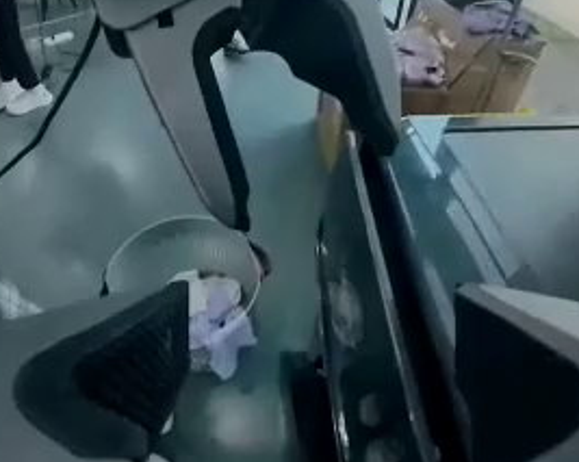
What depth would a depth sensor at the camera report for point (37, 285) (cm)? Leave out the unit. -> 99.5
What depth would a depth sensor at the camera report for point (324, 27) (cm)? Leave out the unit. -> 15.1
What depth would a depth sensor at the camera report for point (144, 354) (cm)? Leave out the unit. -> 7.4
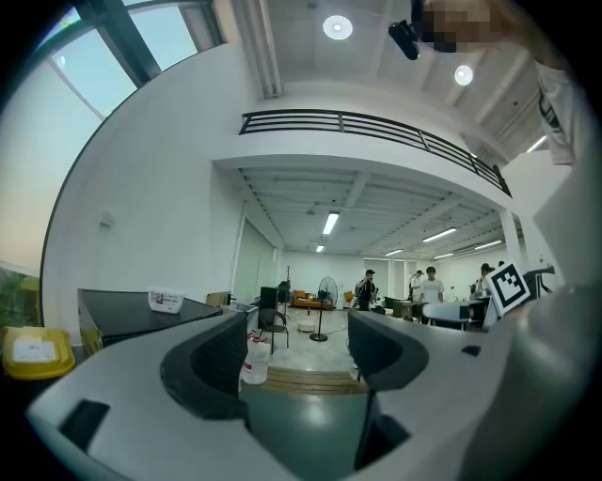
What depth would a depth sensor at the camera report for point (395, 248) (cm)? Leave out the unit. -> 483.5
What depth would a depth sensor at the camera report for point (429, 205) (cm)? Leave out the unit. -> 217.0
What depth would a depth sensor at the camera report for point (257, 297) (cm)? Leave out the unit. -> 412.6
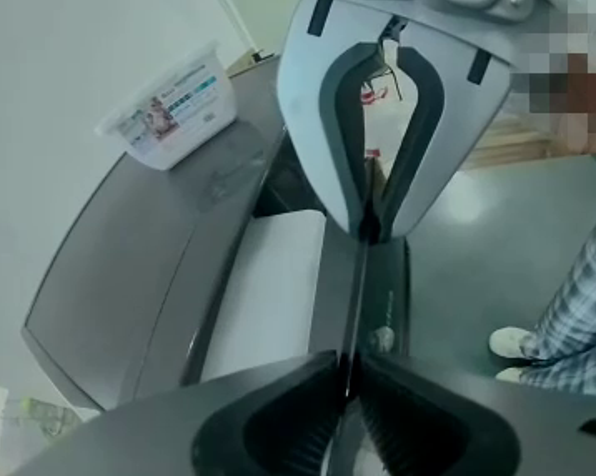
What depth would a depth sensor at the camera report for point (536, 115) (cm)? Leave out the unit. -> 120.6
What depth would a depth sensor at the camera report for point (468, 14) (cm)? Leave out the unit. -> 6.3
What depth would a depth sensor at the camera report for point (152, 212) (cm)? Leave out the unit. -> 24.5
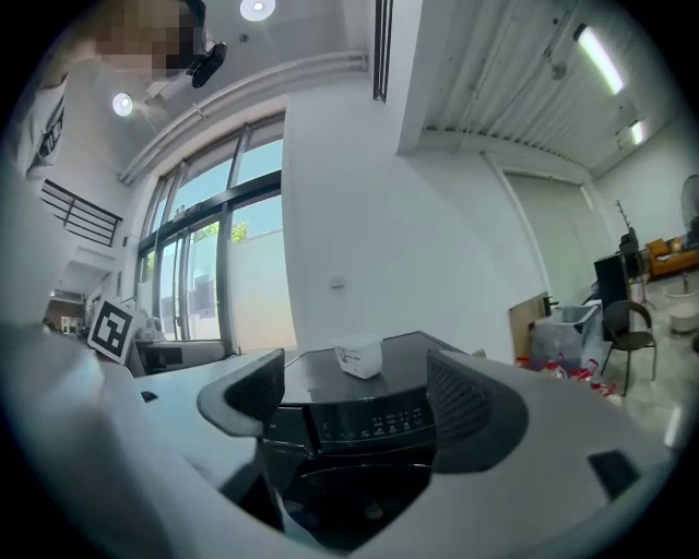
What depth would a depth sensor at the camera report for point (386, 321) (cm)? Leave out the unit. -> 113.3
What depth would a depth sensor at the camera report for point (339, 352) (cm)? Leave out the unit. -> 43.2
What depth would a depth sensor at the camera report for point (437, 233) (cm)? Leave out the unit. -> 122.2
